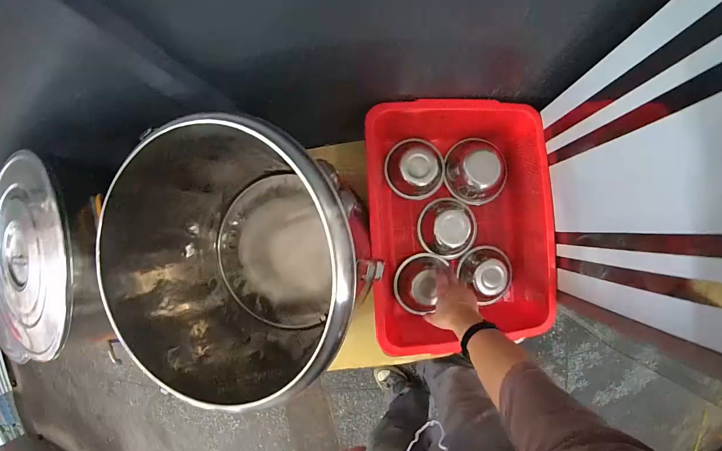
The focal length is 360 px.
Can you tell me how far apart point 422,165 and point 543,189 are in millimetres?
290

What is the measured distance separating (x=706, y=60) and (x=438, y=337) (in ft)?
2.503

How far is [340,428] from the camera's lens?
1.328 m

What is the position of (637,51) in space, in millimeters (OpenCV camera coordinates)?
(378, -236, 336)

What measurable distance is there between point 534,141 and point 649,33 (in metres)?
0.449

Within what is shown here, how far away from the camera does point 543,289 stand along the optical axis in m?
0.751

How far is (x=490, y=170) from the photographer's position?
0.803 metres

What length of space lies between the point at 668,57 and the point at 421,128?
59.2cm

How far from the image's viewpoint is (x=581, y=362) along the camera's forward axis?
48.08 inches

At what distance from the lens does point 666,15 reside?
10.11 inches

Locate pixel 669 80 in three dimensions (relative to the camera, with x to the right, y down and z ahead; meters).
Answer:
(0.374, -0.173, 0.285)

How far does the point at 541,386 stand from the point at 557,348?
3.633ft

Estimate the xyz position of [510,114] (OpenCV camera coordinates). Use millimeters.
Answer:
(351, -261, 761)

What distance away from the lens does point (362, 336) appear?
0.999m

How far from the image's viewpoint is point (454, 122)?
81.2 centimetres

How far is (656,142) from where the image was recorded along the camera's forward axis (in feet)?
1.093

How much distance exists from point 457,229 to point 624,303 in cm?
43.3

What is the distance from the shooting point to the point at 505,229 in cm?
86.2
